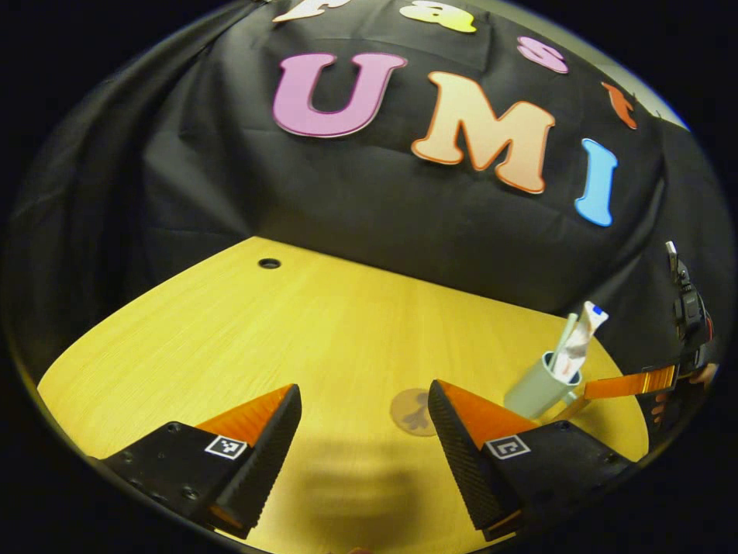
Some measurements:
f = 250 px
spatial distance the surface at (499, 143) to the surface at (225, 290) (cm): 68.8
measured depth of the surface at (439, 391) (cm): 12.4
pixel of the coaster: (412, 411)
